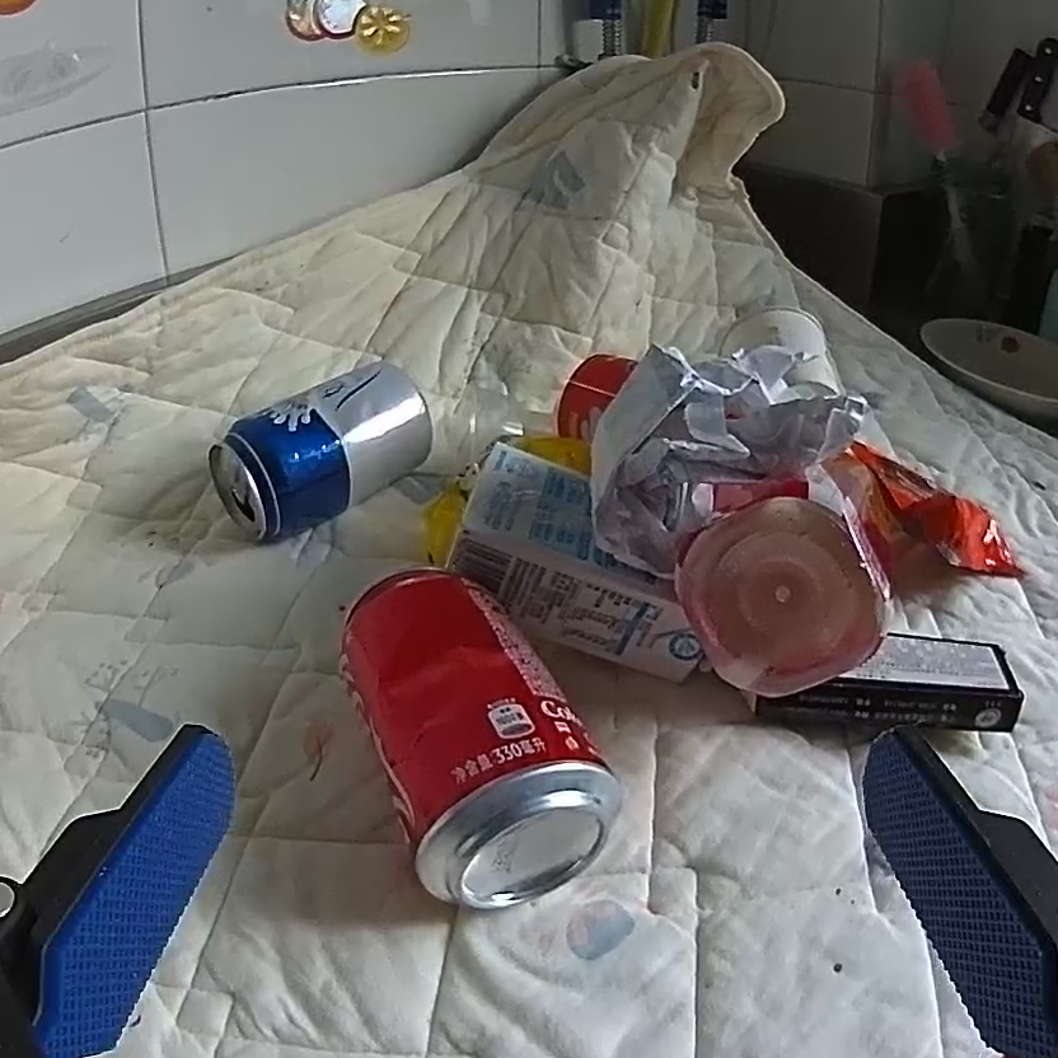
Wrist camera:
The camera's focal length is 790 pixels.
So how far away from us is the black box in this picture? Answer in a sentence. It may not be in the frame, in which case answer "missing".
From where the picture was taken, the black box is about 27 centimeters away.
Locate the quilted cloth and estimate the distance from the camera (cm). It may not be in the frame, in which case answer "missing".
(36, 583), 35 centimeters
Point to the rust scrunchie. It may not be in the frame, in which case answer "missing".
missing
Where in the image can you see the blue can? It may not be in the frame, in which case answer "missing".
(322, 449)
